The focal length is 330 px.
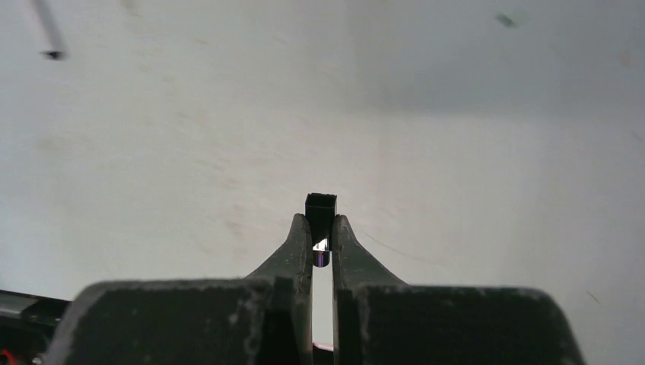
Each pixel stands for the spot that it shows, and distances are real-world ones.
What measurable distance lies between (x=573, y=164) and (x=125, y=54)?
305 millimetres

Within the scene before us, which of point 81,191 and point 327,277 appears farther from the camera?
point 81,191

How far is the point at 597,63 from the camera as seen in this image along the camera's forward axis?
175 millimetres

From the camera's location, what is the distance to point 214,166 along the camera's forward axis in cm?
24.6

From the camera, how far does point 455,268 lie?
0.760ft

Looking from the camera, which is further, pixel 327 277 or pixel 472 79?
pixel 327 277

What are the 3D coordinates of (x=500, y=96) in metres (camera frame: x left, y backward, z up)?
(-0.102, -0.190, 0.051)

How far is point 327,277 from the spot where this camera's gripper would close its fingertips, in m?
0.122

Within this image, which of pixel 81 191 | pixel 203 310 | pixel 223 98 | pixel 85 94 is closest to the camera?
pixel 203 310

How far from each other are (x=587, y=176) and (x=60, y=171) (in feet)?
1.300

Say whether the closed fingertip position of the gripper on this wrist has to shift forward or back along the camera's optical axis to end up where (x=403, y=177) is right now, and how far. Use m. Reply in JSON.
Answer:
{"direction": "forward", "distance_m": 0.069}

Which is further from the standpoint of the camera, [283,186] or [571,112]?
[283,186]

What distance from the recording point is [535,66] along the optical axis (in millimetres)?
181

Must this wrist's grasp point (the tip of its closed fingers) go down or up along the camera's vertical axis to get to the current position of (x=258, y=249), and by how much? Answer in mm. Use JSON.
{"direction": "down", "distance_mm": 35}

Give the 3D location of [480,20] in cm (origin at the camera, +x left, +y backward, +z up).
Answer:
(-8.6, -18.0, 9.0)

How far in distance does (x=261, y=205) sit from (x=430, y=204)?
0.401ft

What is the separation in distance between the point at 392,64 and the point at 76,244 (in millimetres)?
324

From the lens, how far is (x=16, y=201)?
30.4cm

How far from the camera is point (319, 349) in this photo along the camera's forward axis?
0.288m

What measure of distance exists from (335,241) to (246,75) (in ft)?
0.498

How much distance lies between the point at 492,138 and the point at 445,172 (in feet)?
0.112

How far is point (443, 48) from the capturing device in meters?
0.188

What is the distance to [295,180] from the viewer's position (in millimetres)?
235

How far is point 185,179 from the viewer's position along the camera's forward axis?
0.837ft

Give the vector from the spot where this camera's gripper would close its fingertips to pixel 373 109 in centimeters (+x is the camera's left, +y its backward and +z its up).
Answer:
(-3.1, -5.9, 6.4)

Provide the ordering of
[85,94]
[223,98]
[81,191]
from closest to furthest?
1. [223,98]
2. [85,94]
3. [81,191]

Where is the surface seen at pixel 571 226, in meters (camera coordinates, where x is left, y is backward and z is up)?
(-0.156, -0.206, -0.028)
